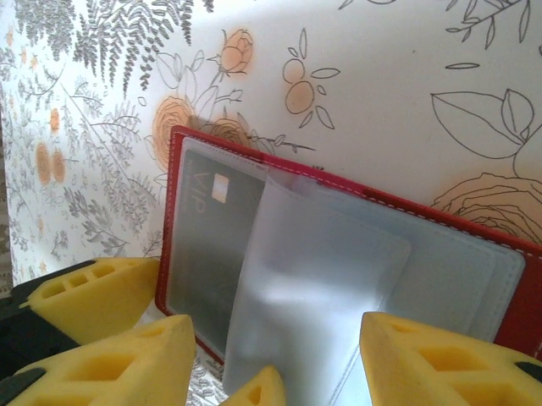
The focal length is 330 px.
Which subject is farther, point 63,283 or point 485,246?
point 63,283

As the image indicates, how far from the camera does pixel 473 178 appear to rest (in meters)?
0.09

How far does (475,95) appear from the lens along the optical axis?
0.09 meters

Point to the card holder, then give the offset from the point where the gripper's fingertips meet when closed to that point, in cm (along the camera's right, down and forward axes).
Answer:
(174,220), offset (-5.4, -2.6, 8.2)

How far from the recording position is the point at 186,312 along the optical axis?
0.18m

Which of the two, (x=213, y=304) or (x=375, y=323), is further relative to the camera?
(x=213, y=304)

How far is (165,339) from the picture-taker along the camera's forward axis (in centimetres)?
7.5

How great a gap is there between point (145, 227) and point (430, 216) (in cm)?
16.3

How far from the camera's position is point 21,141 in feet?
1.14

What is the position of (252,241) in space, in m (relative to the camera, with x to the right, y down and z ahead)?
(-0.008, 0.015, 0.131)

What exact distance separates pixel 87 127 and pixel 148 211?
0.312ft

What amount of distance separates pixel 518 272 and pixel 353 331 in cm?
5.2

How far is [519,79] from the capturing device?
79 millimetres

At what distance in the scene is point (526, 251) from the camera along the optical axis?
0.08m

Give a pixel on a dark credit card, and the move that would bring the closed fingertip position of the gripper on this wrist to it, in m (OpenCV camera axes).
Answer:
(203, 237), offset (-0.035, -0.019, 0.067)

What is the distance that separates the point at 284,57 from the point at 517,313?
107mm

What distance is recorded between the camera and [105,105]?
217 millimetres

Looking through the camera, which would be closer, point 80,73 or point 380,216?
point 380,216

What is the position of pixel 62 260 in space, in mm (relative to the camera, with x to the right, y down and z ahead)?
(-197, 54, 306)

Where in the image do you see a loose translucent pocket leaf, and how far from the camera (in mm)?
(322,279), 112 mm
